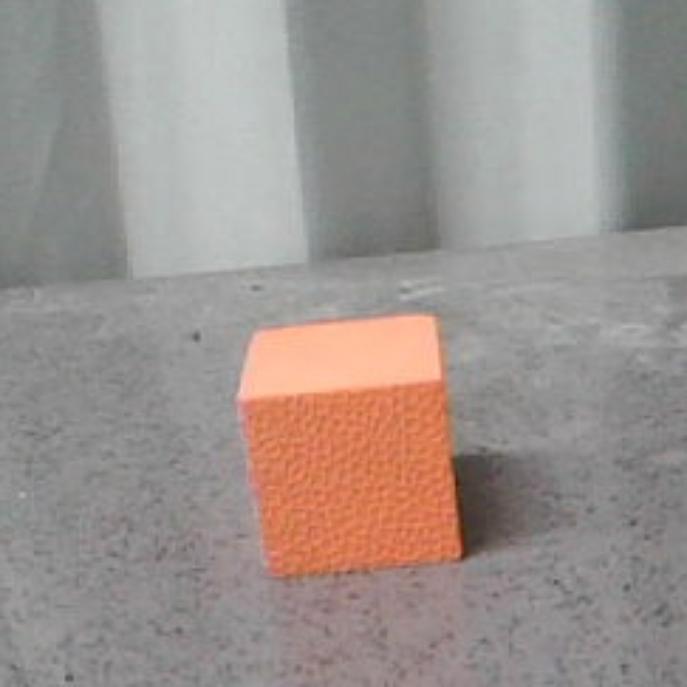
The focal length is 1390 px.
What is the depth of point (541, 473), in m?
0.472
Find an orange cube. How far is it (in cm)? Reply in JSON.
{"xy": [343, 400], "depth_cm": 39.6}
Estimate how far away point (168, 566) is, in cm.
43.6
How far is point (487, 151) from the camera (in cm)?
71.7
